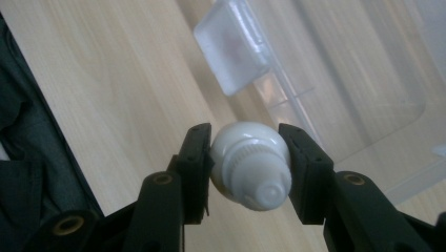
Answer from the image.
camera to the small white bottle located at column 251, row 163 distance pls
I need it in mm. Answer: about 72 mm
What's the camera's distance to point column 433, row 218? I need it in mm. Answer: about 267 mm
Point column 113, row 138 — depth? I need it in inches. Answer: about 9.8 in
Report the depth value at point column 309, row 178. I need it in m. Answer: about 0.074 m
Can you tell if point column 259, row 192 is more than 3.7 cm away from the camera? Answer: yep
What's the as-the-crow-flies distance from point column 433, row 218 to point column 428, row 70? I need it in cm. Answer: about 17.4 cm
